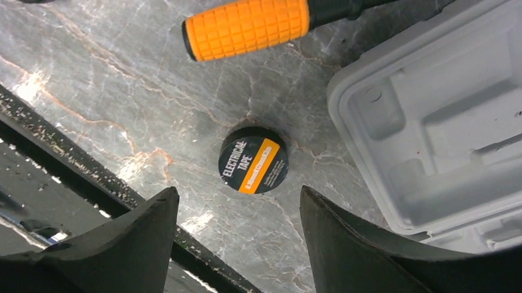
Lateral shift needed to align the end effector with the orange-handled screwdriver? 0.4cm right
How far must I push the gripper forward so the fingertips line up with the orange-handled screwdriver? 3.9cm
